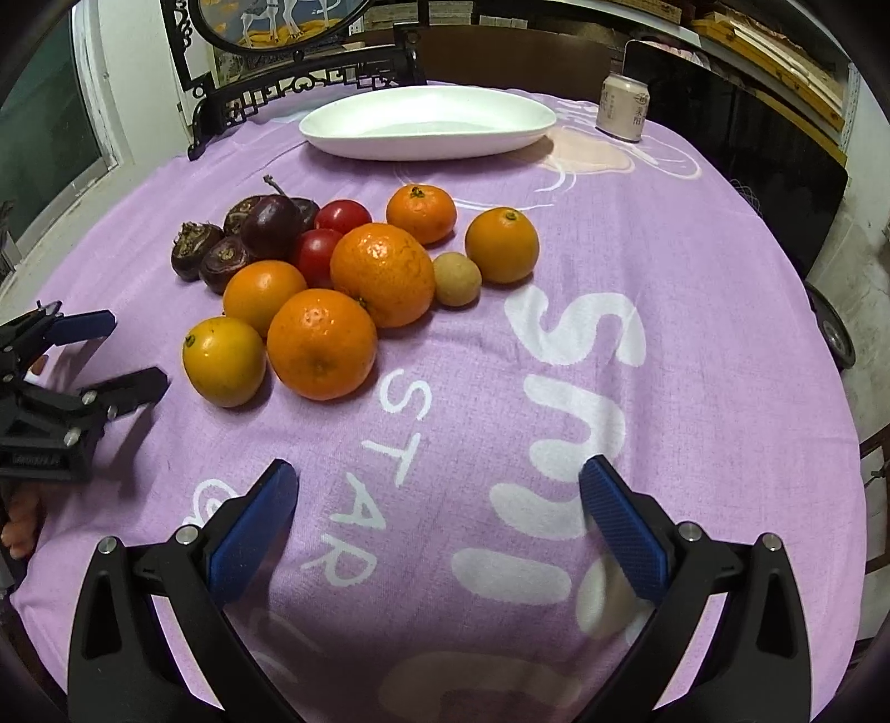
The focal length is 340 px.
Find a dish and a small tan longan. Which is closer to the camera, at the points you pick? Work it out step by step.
Dish: pixel (428, 120), depth ≈ 32.0 cm
Small tan longan: pixel (457, 278), depth ≈ 14.4 cm
Comparison: 14.4 < 32.0
Closer: small tan longan
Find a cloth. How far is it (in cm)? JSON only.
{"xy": [695, 278], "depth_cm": 16.6}
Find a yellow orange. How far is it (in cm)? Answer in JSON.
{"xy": [223, 362], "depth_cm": 10.7}
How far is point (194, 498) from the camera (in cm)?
10.2
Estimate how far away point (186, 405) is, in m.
0.126
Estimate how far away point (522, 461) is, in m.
0.114
